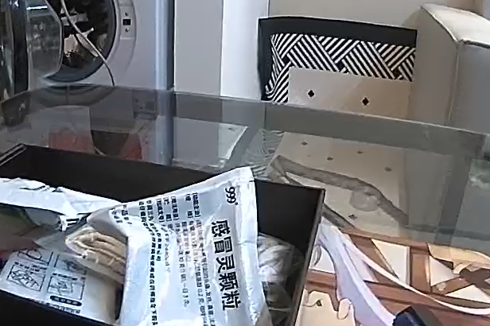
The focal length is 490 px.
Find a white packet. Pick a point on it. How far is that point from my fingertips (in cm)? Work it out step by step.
Where the fingertips would meet: at (194, 308), depth ≈ 12.9 cm
White packet: at (191, 285), depth ≈ 18.1 cm
Ahead = object depth − fingertip depth = 18.1 − 12.9 = 5.2 cm
Right of the fingertips ≈ -0.1 cm
Down from the fingertips ≈ 0.6 cm
Distance = √(ahead² + right² + down²) = √(5.2² + (-0.1)² + 0.6²) = 5.2 cm
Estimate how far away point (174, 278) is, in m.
0.181
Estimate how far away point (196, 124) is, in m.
0.567
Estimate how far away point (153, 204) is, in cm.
18.9
